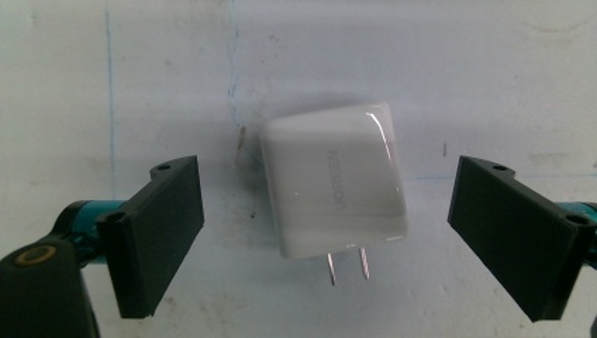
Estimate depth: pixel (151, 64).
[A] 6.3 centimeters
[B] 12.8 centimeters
B
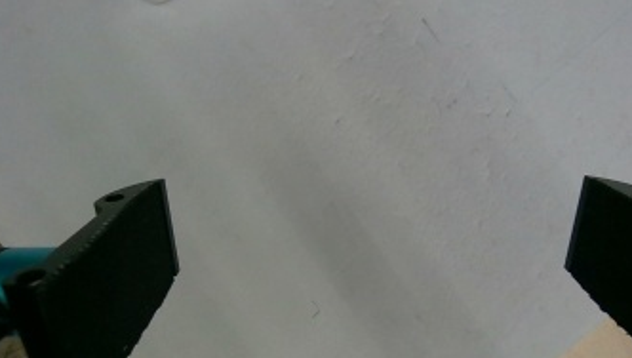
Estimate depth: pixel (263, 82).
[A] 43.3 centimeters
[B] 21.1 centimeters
B
